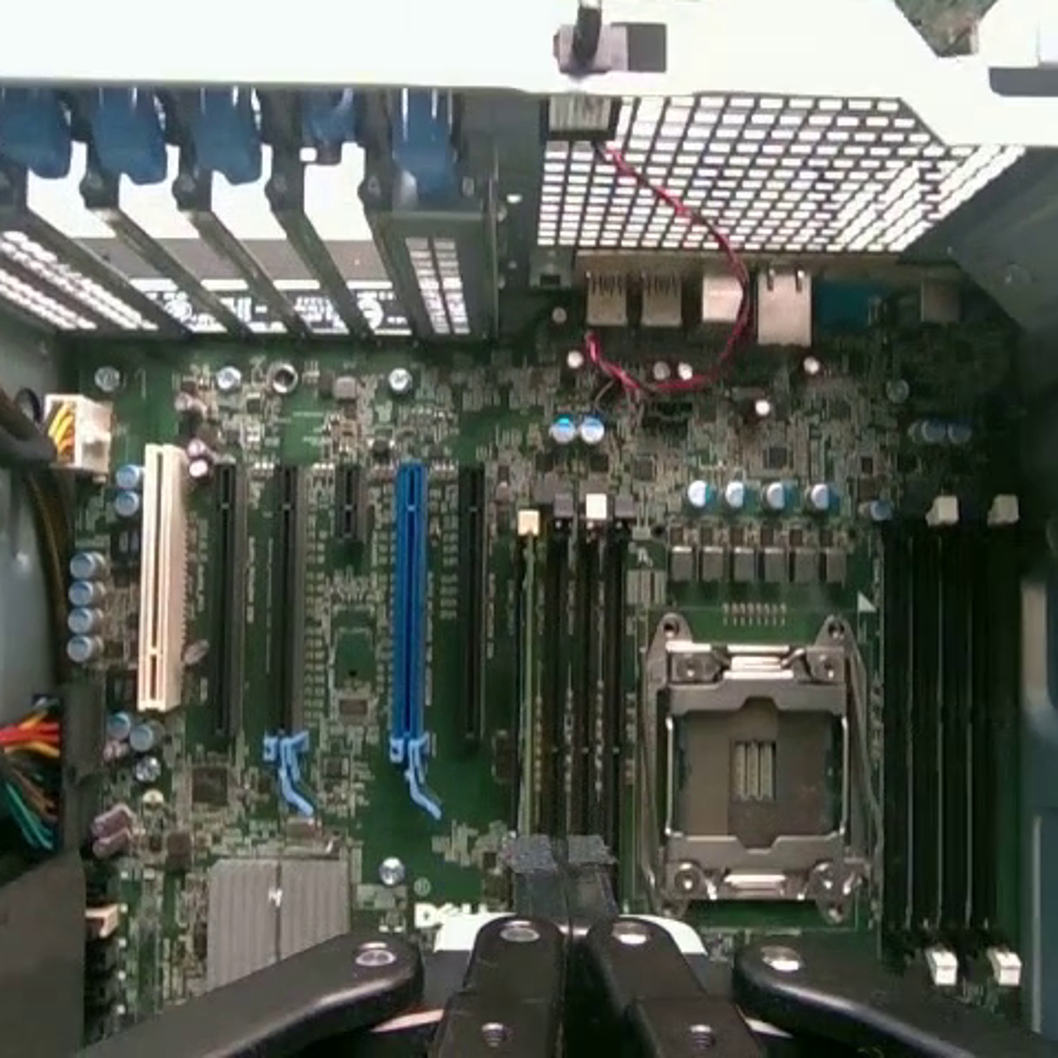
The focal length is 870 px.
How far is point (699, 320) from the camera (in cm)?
27.8
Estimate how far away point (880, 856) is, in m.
0.288
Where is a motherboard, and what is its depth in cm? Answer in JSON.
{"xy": [435, 605], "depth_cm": 29.4}
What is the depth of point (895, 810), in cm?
28.8
